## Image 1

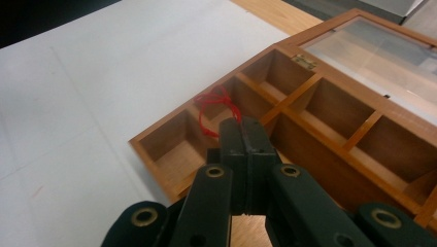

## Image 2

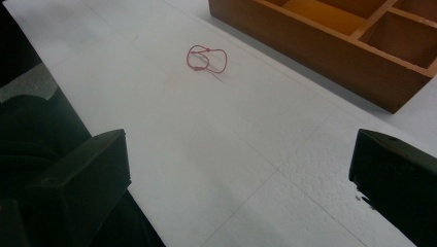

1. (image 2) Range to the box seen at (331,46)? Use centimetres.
21.4 cm
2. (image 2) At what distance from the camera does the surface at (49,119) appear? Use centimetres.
25.2 cm
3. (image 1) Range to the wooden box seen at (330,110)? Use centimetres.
23.9 cm
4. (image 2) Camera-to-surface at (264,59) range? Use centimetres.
26.9 cm
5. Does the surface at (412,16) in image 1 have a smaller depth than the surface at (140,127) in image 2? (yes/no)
no
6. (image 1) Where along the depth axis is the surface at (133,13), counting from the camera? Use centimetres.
39.9 cm
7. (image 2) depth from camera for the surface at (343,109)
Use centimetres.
22.2 cm
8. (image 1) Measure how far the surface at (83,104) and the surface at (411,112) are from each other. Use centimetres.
36.0 cm
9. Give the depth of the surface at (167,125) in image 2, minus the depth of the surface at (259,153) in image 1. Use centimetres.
15.5 cm
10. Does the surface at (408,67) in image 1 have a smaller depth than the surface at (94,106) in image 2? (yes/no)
no
